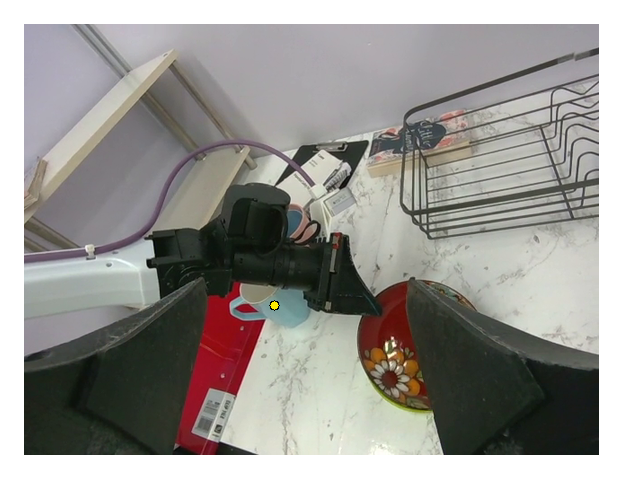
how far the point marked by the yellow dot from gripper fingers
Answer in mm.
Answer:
About 393 millimeters.
